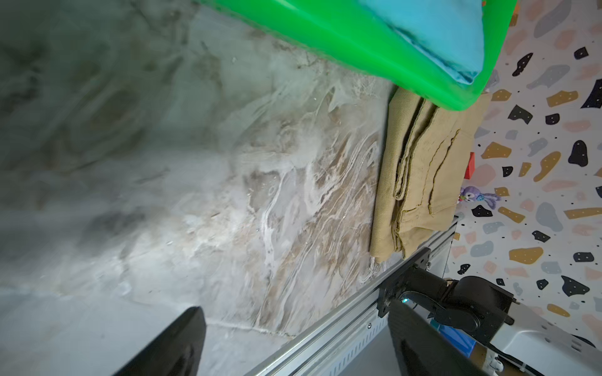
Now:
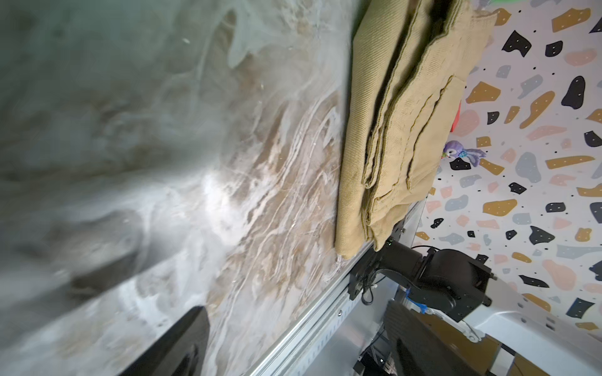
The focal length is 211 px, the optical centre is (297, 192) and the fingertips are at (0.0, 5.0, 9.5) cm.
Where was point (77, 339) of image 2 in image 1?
[241, 237]
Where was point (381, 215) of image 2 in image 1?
[408, 227]
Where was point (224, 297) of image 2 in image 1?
[299, 252]
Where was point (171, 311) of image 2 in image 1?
[275, 245]
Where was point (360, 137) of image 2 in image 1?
[393, 161]
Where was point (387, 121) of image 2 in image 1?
[412, 153]
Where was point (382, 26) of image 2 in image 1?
[408, 97]
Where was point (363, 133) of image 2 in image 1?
[395, 159]
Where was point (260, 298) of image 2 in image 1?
[317, 268]
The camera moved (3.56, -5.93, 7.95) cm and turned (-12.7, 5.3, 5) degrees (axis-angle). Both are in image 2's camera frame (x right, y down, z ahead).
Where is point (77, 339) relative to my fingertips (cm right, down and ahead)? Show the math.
Match in image 1: (241, 237)
Lens distortion: small
Without the rotation = (241, 237) rotated by (12.7, -5.3, -5) degrees = (223, 196)
Shift in x = 223 - 77 = 146 px
Pixels from centre = 223 - 297 = -74 px
Depth = (focal length × move right - pixels from centre × move ahead) / shift = (211 × 3.56 - (-74) × 7.95) / 146 = (751.16 - (-588.3)) / 146 = 1339.46 / 146 = 9.2 cm
Right of the camera ≈ -9.6 cm
Down from the camera ≈ 6.0 cm
Offset = (right, down, depth) - fingertips = (-9.6, 6.0, 9.2) - (0.0, 5.0, 9.5) = (-9.6, 1.0, -0.3) cm
Between the fingers? no
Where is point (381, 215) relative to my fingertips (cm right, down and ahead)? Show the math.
Match in image 1: (408, 227)
Lens distortion: small
Without the rotation = (408, 227) rotated by (12.7, -5.3, -5) degrees = (384, 171)
Shift in y = 171 - 215 = -44 px
Pixels from centre = 171 - 192 = -21 px
Depth = (focal length × move down - pixels from centre × move ahead) / shift = (211 × (-5.93) - (-21) × 7.95) / (-44) = (-1251.23 - (-166.95)) / (-44) = -1084.28 / (-44) = 24.6 cm
Right of the camera ≈ 9.8 cm
Down from the camera ≈ 2.5 cm
Offset = (right, down, depth) - fingertips = (9.8, 2.5, 24.6) - (0.0, 5.0, 9.5) = (9.8, -2.5, 15.1) cm
Between the fingers? no
